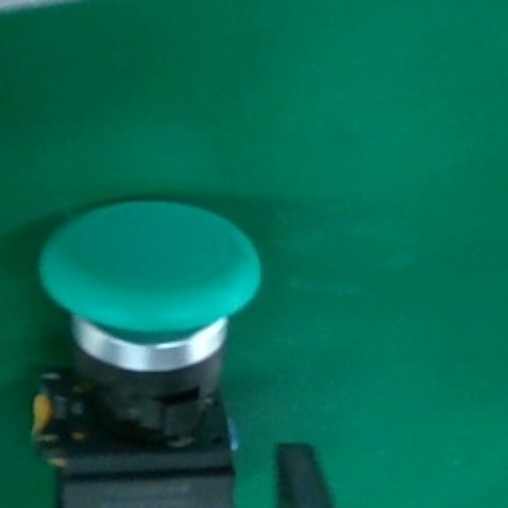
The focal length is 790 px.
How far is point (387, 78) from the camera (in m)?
0.151
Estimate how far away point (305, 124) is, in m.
0.153
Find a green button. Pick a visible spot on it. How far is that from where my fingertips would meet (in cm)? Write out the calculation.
Where the fingertips would meet: at (127, 483), depth ≈ 16.4 cm
Green button: at (151, 261), depth ≈ 14.7 cm
Ahead = object depth - fingertip depth = 14.7 - 16.4 = -1.7 cm
Right of the fingertips ≈ 0.6 cm
Down from the fingertips ≈ -4.8 cm
Total distance = √(ahead² + right² + down²) = √((-1.7)² + 0.6² + (-4.8)²) = 5.1 cm
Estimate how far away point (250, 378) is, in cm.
17.3
